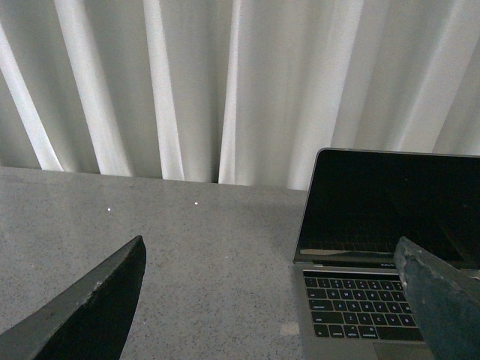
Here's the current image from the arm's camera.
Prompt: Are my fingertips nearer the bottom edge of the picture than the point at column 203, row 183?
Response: yes

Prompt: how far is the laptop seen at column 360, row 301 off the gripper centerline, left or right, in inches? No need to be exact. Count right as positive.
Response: 6

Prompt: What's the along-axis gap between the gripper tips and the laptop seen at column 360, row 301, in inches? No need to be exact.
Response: 8

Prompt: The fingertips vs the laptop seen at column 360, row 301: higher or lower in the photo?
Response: higher

